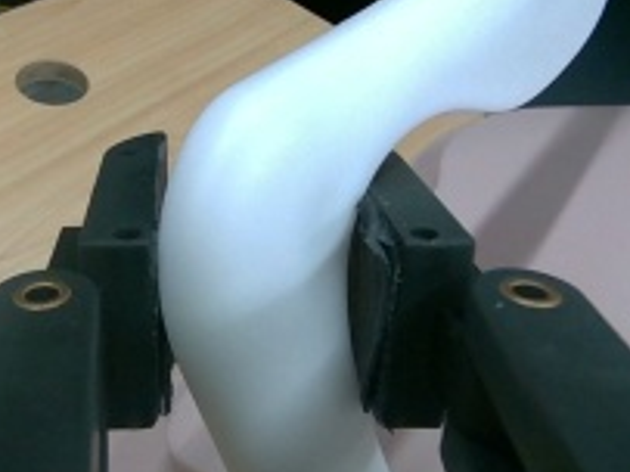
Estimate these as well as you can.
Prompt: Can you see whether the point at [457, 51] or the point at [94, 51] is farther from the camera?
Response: The point at [94, 51].

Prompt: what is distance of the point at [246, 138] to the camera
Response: 8.3 cm.

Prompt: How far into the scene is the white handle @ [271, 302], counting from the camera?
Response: 8.7 cm.

